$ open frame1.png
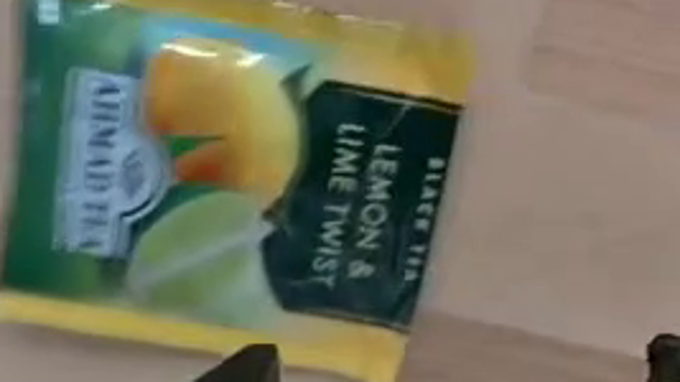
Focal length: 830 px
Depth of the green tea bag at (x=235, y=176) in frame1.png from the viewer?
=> approx. 15.1 cm
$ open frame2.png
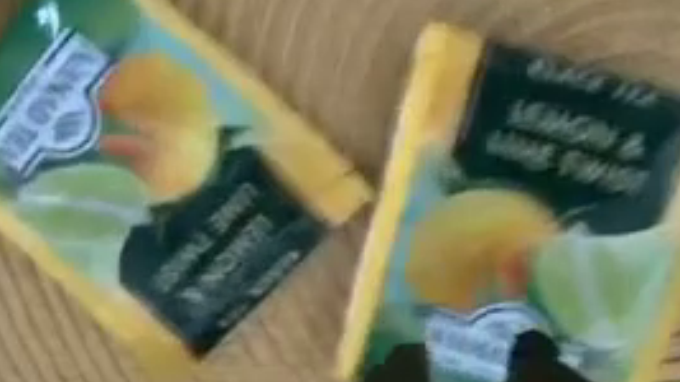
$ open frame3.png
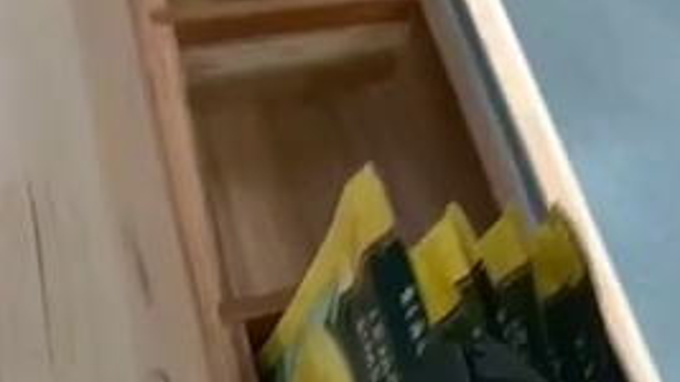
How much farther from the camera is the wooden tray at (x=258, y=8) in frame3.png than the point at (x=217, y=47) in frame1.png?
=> 6.4 cm
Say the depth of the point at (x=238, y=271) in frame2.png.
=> approx. 18.1 cm
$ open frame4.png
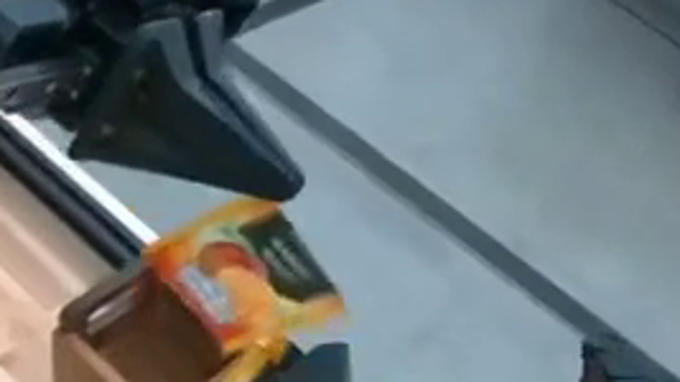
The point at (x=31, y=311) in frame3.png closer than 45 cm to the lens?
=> yes
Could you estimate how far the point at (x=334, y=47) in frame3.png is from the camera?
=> approx. 22.9 cm
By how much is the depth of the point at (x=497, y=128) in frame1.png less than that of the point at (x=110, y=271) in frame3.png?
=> 7.6 cm
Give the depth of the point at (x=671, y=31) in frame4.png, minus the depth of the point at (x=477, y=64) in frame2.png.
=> 264.5 cm
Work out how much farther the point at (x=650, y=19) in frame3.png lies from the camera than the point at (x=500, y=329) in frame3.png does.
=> approx. 129.5 cm
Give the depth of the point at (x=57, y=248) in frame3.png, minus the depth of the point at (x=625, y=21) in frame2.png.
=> 7.3 cm
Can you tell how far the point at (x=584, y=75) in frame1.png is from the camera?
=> approx. 14.6 cm
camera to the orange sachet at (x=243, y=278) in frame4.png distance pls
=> approx. 31.9 cm
